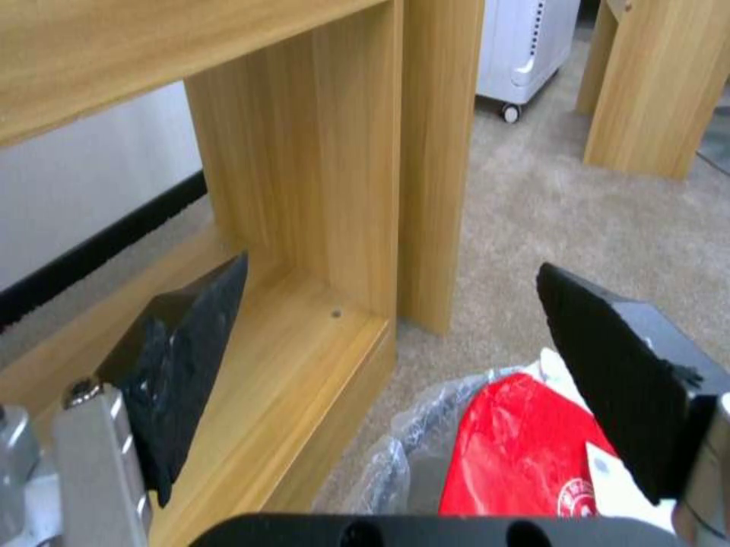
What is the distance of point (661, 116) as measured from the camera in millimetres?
884

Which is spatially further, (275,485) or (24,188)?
(24,188)

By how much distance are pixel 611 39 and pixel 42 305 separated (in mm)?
1531

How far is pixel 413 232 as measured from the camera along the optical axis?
0.56 m

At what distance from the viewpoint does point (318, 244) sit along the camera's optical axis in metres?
0.54

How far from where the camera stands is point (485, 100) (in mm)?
1390

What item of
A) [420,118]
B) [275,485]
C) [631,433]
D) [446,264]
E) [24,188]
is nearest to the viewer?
[631,433]

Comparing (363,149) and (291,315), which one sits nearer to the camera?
(363,149)

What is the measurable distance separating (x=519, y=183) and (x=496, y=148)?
0.18 meters

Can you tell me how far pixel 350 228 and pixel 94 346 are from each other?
358 millimetres

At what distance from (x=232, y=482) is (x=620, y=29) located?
3.435 ft

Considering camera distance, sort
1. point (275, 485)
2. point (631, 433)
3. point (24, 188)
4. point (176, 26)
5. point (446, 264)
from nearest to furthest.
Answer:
1. point (631, 433)
2. point (176, 26)
3. point (275, 485)
4. point (446, 264)
5. point (24, 188)

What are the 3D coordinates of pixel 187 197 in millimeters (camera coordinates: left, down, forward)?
(457, -152, 957)

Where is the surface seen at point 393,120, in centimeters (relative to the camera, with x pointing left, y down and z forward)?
(-3.2, -12.4, 39.5)

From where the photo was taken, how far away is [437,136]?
47.1cm

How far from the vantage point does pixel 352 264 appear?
20.28 inches

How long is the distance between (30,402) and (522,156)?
1146 millimetres

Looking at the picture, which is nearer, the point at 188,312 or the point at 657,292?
the point at 188,312

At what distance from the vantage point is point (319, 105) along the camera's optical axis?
427 mm

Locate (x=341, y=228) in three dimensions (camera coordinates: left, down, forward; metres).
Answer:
(0.029, -0.048, 0.500)

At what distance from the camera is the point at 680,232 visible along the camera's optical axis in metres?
0.81

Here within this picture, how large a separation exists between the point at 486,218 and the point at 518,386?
2.440ft

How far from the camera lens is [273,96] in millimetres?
465
